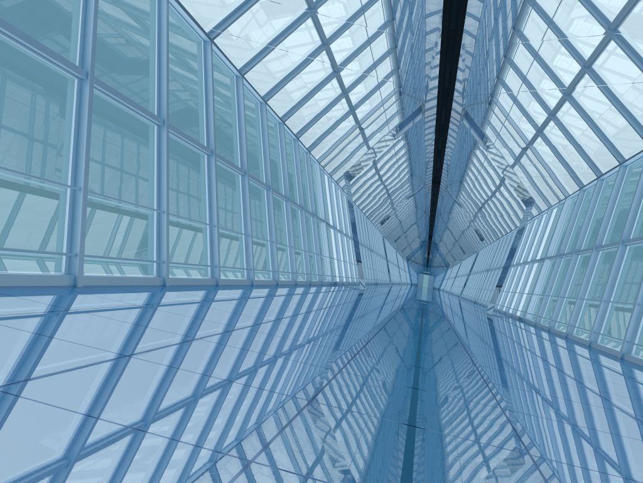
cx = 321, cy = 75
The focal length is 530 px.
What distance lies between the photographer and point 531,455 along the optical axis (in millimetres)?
2353

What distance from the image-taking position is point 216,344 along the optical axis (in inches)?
142

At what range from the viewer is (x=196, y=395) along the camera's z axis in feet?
7.65

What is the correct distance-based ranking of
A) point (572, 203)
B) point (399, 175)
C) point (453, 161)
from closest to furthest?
point (453, 161) → point (399, 175) → point (572, 203)

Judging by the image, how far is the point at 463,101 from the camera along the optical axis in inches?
355

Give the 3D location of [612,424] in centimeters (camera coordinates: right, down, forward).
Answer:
(185, 222, 338)

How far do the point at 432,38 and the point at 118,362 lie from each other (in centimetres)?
525

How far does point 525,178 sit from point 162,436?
51.2 ft

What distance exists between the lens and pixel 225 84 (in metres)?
37.5

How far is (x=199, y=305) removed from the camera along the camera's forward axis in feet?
18.4

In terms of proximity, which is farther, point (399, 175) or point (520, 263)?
point (520, 263)

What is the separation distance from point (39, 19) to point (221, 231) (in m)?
30.0

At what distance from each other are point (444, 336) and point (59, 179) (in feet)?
126

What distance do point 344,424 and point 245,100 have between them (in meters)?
34.2

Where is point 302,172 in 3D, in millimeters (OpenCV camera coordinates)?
(-1190, 6183, 34143)

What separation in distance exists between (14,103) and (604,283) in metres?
43.7

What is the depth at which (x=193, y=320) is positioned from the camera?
4.51m

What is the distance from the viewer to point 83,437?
5.43 feet

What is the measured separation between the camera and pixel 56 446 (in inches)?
61.1

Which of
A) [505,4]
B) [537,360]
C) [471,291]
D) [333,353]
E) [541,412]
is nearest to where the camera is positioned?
[541,412]

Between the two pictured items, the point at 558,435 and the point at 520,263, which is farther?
the point at 520,263

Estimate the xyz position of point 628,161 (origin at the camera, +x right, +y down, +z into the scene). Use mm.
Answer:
(7910, 2224, 13710)

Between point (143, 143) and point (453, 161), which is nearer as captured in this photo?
point (453, 161)
